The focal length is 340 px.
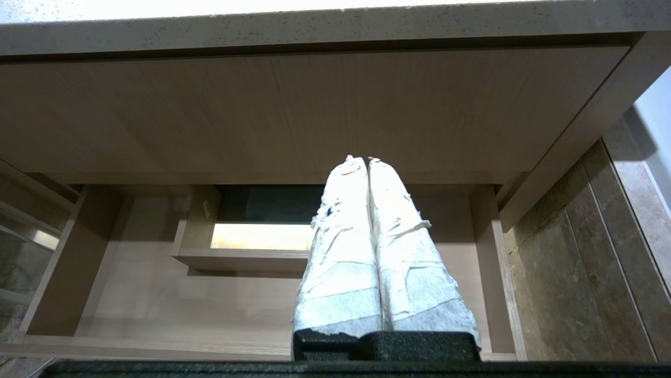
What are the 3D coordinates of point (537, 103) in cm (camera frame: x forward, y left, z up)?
(44.3, -26.7, 11.4)

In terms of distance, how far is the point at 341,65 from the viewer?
39.6 cm

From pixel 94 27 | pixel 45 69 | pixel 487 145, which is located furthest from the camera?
pixel 487 145

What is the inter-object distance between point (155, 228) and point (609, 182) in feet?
2.997

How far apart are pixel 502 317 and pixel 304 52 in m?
0.568

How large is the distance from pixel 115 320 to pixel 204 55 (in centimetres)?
64.3

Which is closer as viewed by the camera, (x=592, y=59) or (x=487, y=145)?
(x=592, y=59)

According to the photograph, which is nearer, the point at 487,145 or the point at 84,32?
the point at 84,32

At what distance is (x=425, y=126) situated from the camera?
0.487m

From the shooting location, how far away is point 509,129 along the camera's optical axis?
1.600 feet

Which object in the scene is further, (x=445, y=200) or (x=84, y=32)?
(x=445, y=200)

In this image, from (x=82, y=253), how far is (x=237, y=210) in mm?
343

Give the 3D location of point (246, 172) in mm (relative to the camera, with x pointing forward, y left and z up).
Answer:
(620, 163, 32)

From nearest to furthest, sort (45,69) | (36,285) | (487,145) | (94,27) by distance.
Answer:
(94,27), (45,69), (487,145), (36,285)

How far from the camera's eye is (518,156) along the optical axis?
1.794 ft

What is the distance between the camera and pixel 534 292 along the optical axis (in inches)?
28.61

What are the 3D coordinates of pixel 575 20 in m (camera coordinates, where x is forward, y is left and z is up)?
(0.319, -0.229, 0.162)

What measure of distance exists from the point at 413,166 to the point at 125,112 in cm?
45.3

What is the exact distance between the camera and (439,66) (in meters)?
0.393

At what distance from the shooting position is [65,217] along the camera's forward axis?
2.614 ft

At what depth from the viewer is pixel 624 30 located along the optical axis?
327mm

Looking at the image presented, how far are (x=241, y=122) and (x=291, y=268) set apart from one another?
34.2 cm

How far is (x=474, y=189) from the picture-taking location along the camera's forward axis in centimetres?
75.5
